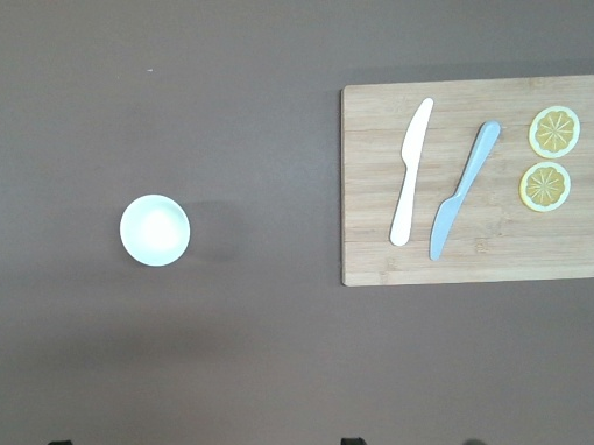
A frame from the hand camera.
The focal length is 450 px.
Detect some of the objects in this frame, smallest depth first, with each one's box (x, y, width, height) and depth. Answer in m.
1. white cup: [120, 195, 70, 72]; 0.513 m
2. light blue plastic knife: [430, 121, 71, 140]; 0.520 m
3. yellow lemon slice: [529, 106, 51, 52]; 0.520 m
4. white plastic knife: [390, 98, 43, 148]; 0.527 m
5. yellow lemon slice: [519, 162, 52, 50]; 0.530 m

